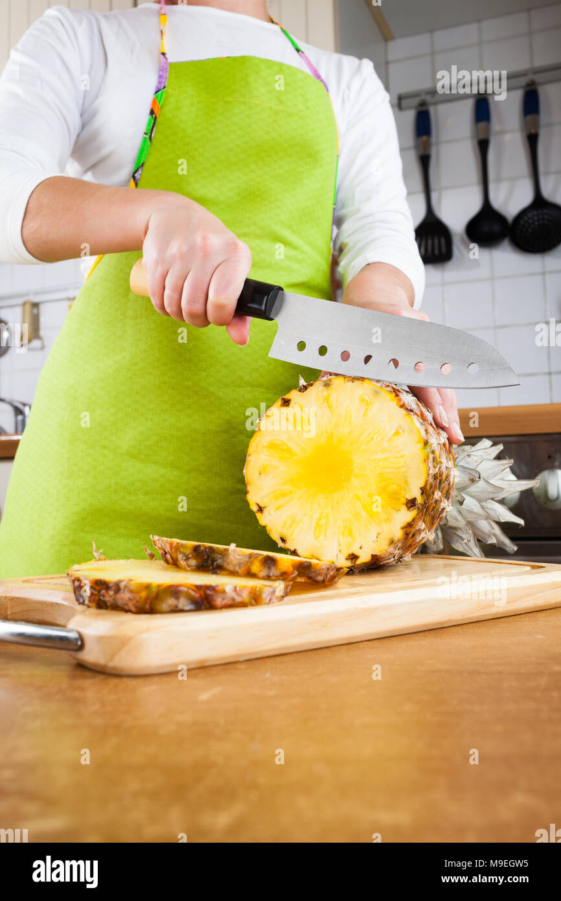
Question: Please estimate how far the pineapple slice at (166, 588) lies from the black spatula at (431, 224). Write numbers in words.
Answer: one hundred forty-nine centimetres

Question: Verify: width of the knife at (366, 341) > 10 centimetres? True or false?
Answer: false

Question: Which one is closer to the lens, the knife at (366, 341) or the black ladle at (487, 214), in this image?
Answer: the knife

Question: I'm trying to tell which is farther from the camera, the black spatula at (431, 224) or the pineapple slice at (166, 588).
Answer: the black spatula

